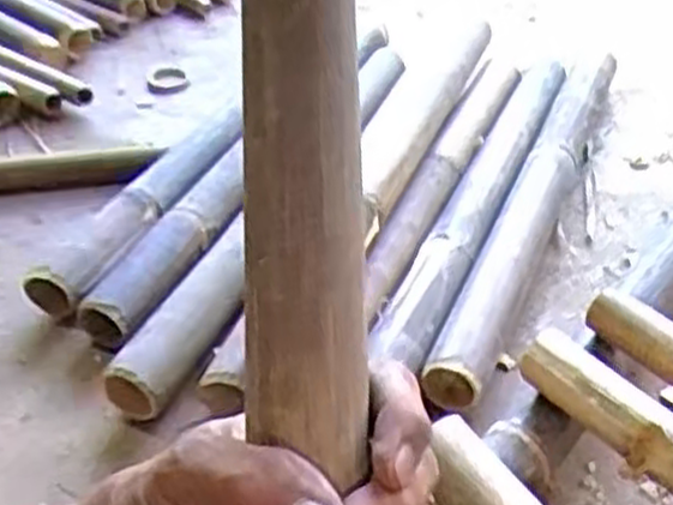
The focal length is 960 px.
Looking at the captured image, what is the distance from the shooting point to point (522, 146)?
1.05m

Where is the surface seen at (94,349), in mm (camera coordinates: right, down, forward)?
(-218, 88, 884)

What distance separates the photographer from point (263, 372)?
330 mm

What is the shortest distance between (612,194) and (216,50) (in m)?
0.56

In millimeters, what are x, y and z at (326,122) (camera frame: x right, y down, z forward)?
(-3, -46, 337)

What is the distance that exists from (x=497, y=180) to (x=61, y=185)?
18.61 inches

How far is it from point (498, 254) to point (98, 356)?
38.0 cm

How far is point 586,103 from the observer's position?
43.76 inches

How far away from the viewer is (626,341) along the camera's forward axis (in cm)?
75.4

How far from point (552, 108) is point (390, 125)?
0.22 metres

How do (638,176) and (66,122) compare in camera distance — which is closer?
(638,176)

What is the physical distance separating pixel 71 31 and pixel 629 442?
954mm

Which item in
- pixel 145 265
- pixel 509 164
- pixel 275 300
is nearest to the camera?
pixel 275 300

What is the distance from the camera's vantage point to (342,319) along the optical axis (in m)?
0.33

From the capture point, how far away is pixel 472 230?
0.92m

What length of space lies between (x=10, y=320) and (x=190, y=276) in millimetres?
177

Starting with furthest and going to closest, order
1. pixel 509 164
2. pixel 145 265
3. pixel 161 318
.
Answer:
1. pixel 509 164
2. pixel 145 265
3. pixel 161 318

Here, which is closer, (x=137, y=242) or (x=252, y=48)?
(x=252, y=48)

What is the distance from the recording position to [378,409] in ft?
1.09

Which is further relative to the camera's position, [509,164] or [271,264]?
[509,164]

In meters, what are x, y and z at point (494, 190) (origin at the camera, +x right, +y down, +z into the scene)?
(0.164, -0.065, 0.980)

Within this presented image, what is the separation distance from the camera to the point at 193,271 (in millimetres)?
878

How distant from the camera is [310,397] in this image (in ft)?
1.06
